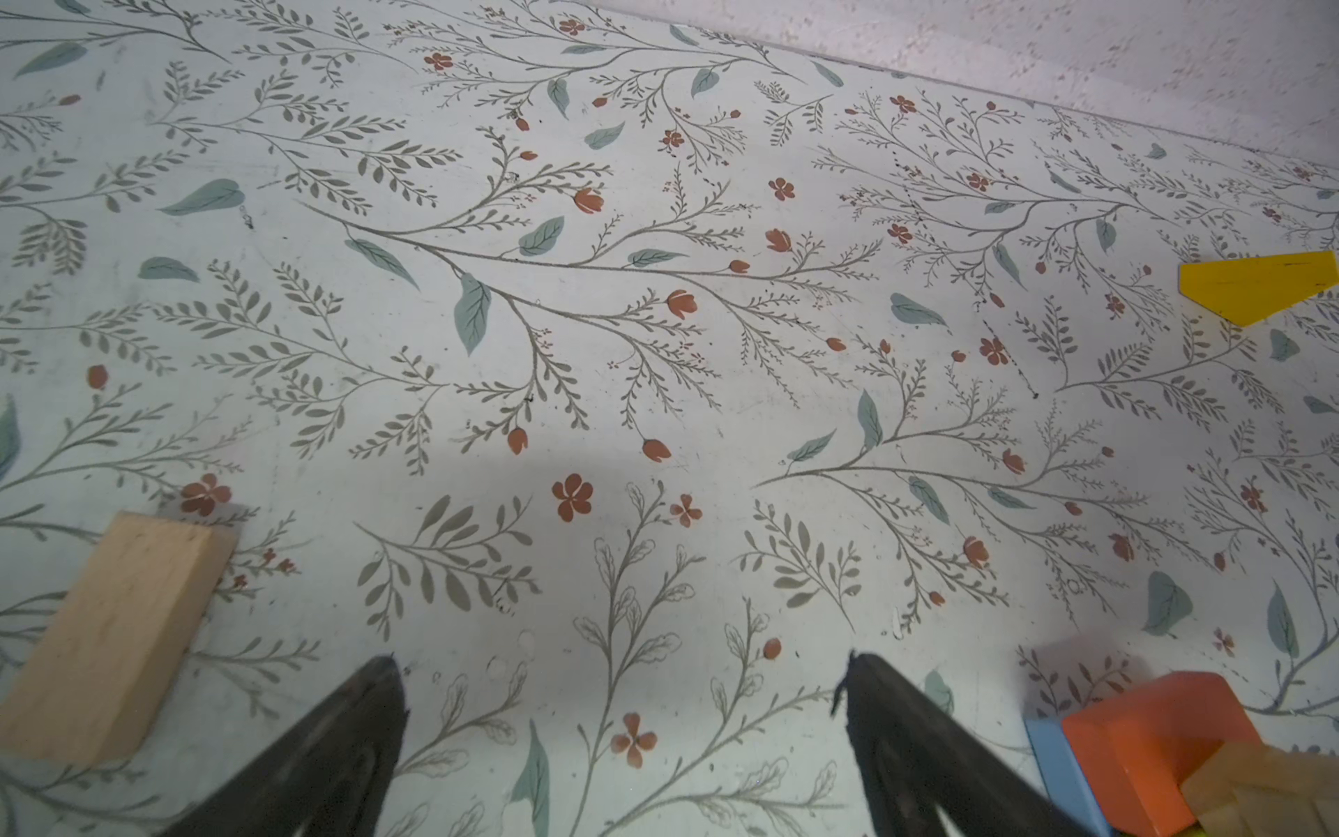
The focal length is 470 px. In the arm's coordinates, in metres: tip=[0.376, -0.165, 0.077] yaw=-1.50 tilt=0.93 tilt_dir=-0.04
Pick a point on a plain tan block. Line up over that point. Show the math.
Plain tan block: pixel (95, 678)
Going straight down, the gripper lands at: (591, 677)
Gap right in the picture ≈ -0.138 m
Gap up in the picture ≈ 0.001 m
Picture right, in the arm's axes = (cos(yaw), sin(yaw)) = (cos(-1.50), sin(-1.50)) = (0.071, -0.997)
Picture up, in the arm's axes = (-sin(yaw), cos(yaw)) = (0.997, 0.071)
Move = gap right × picture right + gap up × picture up = -0.138 × (0.071, -0.997) + 0.001 × (0.997, 0.071) = (-0.009, 0.138) m
Goal = tip + move = (0.376, -0.165) + (-0.009, 0.138) = (0.367, -0.027) m
Distance to move = √((-0.009)² + 0.138²) = 0.138 m
Lined up to begin with (within 0.02 m)? 0.138 ≥ 0.02, so no
